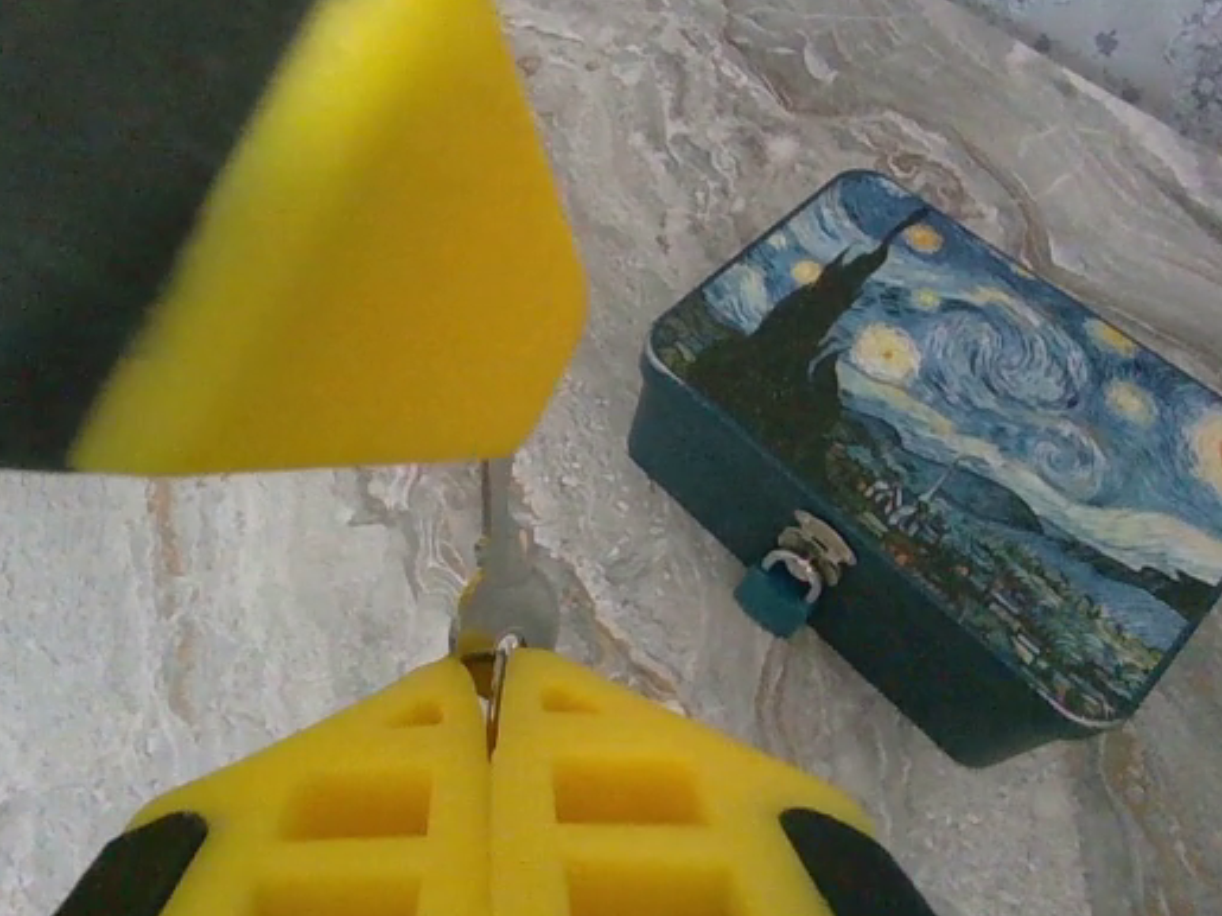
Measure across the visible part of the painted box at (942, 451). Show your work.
Actual span ≈ 14.5 cm
Endpoints: (815, 631), (1057, 291)
Span in the image = √((1057 - 815)² + (631 - 291)²) = 417 px
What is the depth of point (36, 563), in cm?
35.1
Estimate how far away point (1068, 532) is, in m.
0.273
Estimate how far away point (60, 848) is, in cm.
29.8
